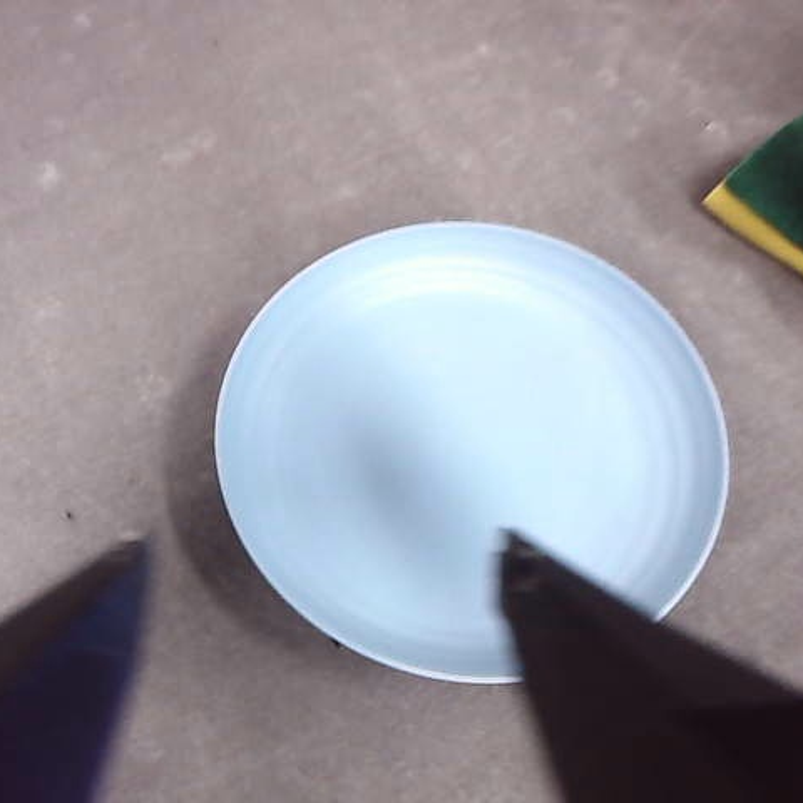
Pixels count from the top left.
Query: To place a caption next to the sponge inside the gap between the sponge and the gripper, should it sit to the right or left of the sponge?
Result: left
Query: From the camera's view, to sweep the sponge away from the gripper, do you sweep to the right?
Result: yes
